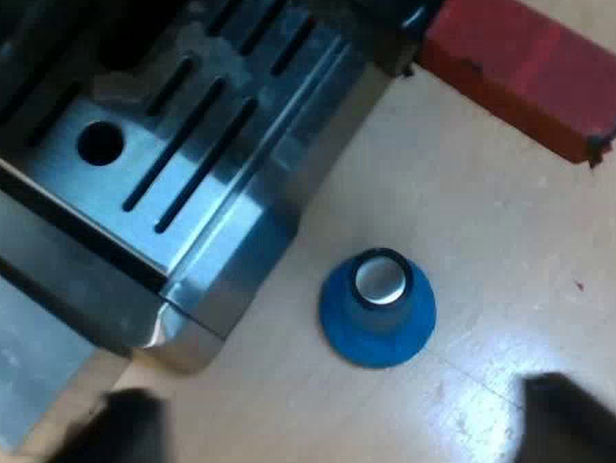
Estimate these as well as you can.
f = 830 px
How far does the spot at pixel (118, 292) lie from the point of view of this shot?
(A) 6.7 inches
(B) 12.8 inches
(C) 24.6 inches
(B)
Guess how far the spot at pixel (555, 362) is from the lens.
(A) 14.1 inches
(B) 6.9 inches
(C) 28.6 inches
(A)
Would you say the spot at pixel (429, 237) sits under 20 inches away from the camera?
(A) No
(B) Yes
(B)
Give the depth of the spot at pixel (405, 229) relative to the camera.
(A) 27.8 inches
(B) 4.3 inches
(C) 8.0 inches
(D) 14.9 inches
(D)
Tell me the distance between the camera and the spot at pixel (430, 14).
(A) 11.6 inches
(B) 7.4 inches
(B)
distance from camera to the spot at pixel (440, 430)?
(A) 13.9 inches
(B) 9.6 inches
(A)
